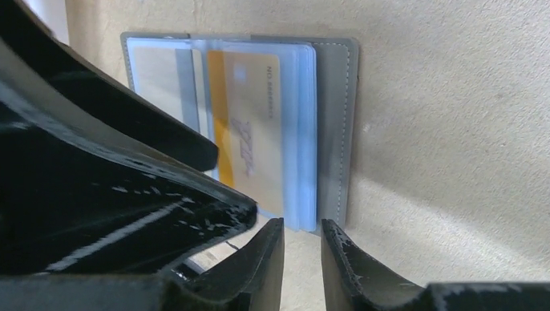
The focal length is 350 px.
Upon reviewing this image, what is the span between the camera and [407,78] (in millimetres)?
151

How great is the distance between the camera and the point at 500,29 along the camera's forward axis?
12.7 centimetres

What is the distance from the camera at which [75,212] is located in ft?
0.33

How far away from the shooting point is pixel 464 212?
0.15m

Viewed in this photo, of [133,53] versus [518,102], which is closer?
[518,102]

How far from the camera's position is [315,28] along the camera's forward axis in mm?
167

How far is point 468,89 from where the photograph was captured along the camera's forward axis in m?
0.14

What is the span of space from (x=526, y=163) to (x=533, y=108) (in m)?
0.02

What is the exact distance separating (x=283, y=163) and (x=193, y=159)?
45 millimetres

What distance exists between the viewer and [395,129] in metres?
0.16

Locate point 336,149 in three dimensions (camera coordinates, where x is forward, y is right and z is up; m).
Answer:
(0.180, 0.032, 0.003)

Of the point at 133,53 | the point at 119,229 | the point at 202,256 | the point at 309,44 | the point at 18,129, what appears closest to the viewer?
the point at 18,129

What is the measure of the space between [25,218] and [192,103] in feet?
0.42

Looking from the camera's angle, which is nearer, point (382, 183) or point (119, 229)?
point (119, 229)

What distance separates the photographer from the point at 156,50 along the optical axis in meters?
0.22

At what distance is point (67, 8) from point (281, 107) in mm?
191

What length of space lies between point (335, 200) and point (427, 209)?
4.9 cm

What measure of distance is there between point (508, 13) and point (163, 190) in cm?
13.9

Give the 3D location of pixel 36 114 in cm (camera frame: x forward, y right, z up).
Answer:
(7.8, -5.1, 0.9)

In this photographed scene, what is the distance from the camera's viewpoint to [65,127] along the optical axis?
8.3 centimetres

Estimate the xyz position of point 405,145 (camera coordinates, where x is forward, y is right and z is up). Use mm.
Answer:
(160, 62, 5)

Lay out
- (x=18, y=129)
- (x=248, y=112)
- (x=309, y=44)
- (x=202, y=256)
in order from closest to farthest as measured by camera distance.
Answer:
1. (x=18, y=129)
2. (x=309, y=44)
3. (x=248, y=112)
4. (x=202, y=256)

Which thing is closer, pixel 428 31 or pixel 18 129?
pixel 18 129
